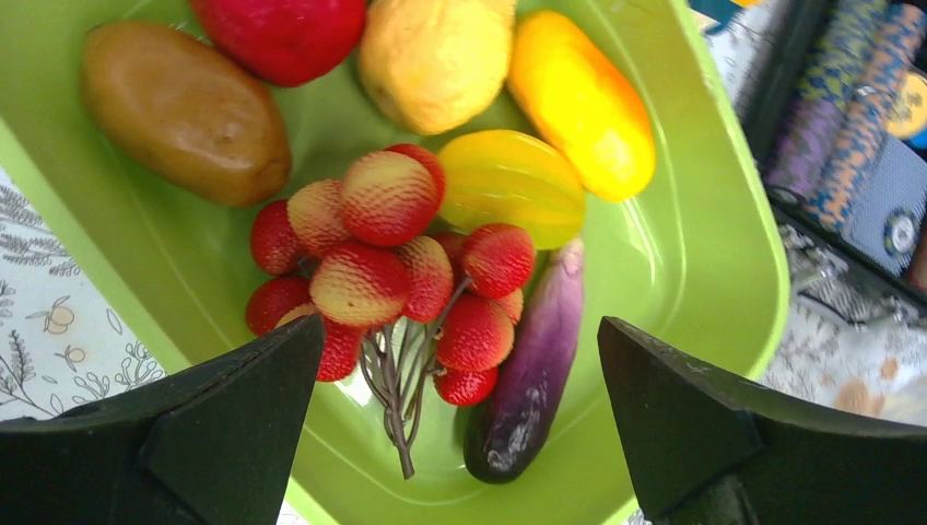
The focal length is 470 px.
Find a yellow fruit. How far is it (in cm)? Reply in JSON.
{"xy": [435, 43], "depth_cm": 20.7}
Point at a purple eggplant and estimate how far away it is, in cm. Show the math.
Location: (509, 421)
Endpoints: (481, 479), (583, 279)
Size in pixels = sqrt((583 - 481)**2 + (479 - 279)**2) = 225 px
Actual size ~ 13.1 cm
Depth = focal length * actual size / size in pixels = 470 * 13.1 / 225 = 27.4 cm
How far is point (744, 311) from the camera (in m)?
0.282
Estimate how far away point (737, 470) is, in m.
0.074
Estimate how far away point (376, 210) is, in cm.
17.2
